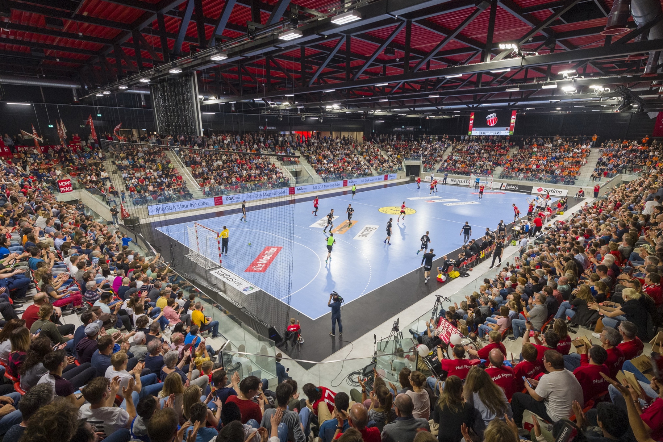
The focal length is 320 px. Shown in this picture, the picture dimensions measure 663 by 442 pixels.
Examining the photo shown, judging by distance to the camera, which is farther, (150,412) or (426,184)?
(426,184)

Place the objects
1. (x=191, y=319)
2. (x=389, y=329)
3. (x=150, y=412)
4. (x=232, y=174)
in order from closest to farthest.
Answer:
(x=150, y=412) → (x=191, y=319) → (x=389, y=329) → (x=232, y=174)

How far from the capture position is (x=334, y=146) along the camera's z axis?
41.4 meters

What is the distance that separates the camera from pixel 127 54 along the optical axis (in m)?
15.0

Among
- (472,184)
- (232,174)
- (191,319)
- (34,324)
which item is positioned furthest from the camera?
(472,184)

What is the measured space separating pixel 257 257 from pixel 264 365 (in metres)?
10.1

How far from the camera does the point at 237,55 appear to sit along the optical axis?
863 cm

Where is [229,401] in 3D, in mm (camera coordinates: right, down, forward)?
(-1090, 1947, 3416)

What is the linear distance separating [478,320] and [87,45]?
17.0 metres

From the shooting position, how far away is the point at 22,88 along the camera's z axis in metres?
23.0

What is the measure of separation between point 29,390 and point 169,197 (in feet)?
65.6

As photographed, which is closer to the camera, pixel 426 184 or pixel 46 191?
pixel 46 191

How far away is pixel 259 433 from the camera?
9.32ft

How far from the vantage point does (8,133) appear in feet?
74.8

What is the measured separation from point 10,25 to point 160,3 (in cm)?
589

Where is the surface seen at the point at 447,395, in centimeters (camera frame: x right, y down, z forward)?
(122, 183, 326)

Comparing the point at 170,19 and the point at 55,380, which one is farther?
the point at 170,19

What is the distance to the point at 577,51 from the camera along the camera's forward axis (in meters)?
7.30

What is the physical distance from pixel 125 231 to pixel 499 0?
1846 centimetres

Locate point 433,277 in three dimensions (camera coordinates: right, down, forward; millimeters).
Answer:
(4489, 2508, 13873)

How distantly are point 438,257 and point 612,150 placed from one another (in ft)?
96.9

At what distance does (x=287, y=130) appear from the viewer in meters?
38.9

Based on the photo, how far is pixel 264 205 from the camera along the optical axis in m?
24.4
